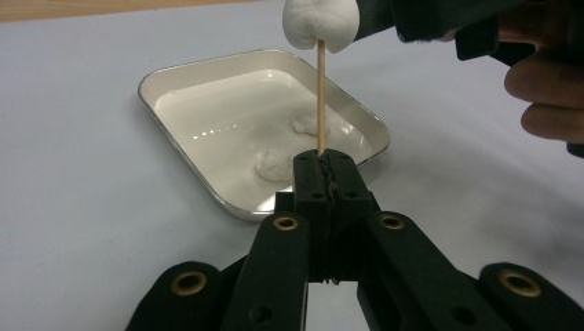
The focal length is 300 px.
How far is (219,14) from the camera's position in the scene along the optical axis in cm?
35.2

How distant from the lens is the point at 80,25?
0.275 metres

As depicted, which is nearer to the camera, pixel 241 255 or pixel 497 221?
pixel 241 255

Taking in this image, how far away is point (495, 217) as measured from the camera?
225mm

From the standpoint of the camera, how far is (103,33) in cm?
27.4

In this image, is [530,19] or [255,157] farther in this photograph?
[255,157]

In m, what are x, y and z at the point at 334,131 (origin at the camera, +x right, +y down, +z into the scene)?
(0.036, -0.028, 0.247)

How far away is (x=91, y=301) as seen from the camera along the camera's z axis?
0.433ft

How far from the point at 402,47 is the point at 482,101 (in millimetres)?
126

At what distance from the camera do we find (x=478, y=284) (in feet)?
0.197

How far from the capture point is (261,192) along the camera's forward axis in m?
0.190

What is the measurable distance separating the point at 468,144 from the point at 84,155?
1.032ft

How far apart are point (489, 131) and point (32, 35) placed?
43.5 centimetres

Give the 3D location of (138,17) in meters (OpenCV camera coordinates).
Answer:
(-0.158, -0.154, 0.308)

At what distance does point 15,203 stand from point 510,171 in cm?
36.1

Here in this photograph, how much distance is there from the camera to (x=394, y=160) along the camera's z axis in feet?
0.796

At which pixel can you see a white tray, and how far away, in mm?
[165, 79], 228 mm
